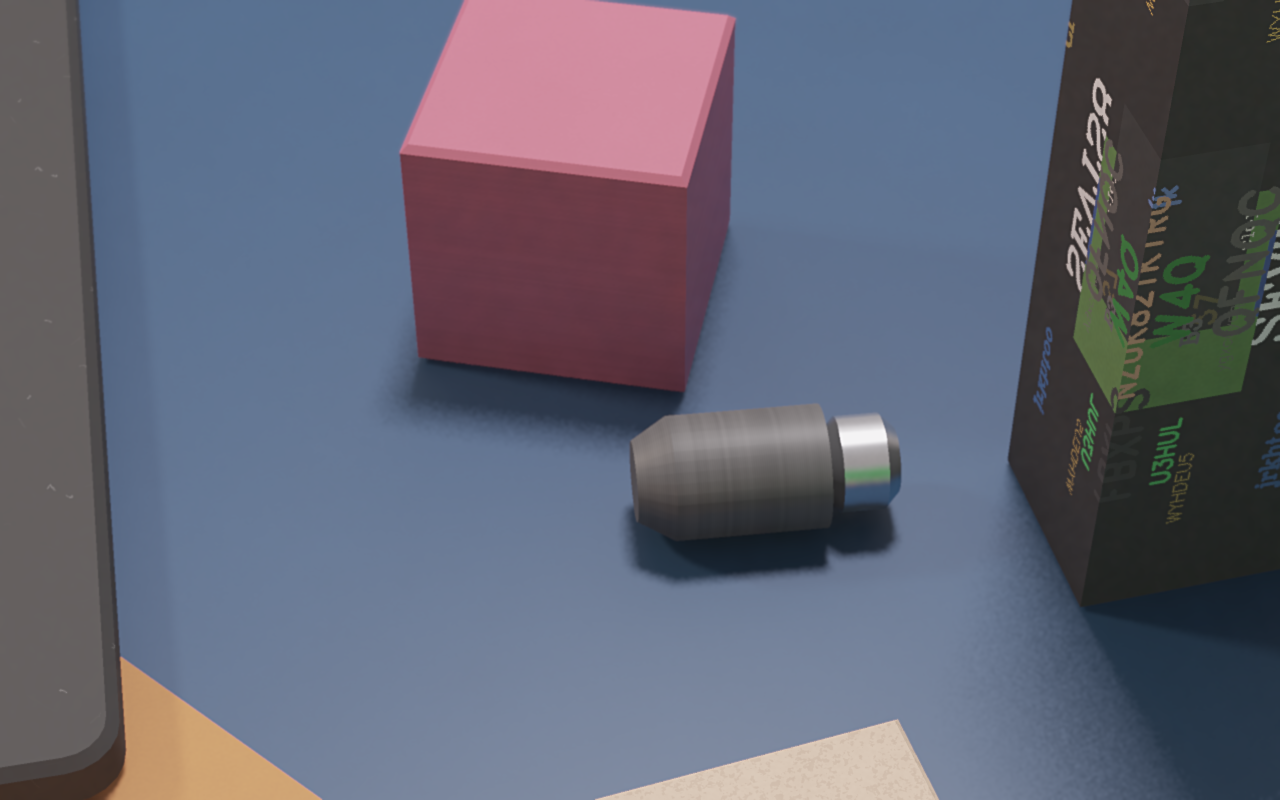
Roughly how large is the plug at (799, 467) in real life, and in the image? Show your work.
Real size ≈ 5.1 cm
Edge pixels: (631, 481), (900, 459)
Size in pixels = √((900 - 631)² + (481 - 459)²) = 270 px
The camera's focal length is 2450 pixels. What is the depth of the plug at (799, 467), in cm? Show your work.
Distance = focal length · real size / size in pixels = 2450 · 5.1 / 270 = 46.3 cm
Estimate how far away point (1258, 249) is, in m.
0.401
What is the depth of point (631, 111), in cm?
47.4
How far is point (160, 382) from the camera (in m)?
0.501
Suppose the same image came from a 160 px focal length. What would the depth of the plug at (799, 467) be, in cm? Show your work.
Distance = focal length · real size / size in pixels = 160 · 5.1 / 270 = 3.0 cm
